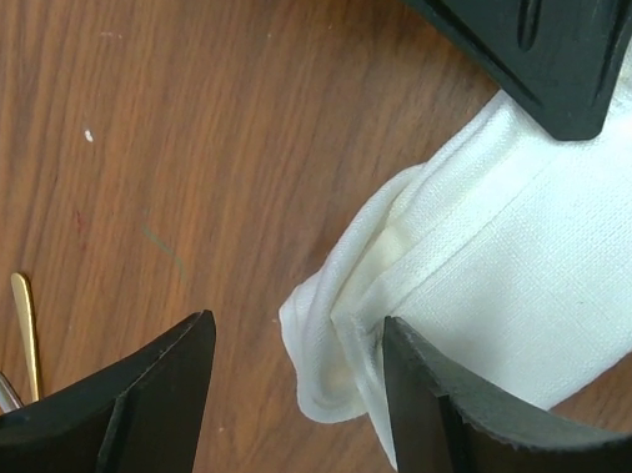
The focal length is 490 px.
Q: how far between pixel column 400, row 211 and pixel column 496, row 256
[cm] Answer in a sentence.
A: Pixel column 400, row 211 and pixel column 496, row 256 are 3.4 cm apart.
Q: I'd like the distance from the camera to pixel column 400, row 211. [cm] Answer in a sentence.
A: Pixel column 400, row 211 sits 16.4 cm from the camera.
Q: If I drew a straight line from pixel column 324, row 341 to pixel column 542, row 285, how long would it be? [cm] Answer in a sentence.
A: The direct distance between pixel column 324, row 341 and pixel column 542, row 285 works out to 7.3 cm.
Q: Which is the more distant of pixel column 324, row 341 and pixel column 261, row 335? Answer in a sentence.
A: Of pixel column 324, row 341 and pixel column 261, row 335, the one sitting further away is pixel column 261, row 335.
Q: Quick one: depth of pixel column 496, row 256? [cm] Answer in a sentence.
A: Pixel column 496, row 256 has a depth from the camera of 15.5 cm.
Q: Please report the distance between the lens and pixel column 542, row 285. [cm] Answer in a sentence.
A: Pixel column 542, row 285 has a depth from the camera of 15.2 cm.
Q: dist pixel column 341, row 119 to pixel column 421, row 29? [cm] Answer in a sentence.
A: As the crow flies, pixel column 341, row 119 to pixel column 421, row 29 is 4.1 cm.
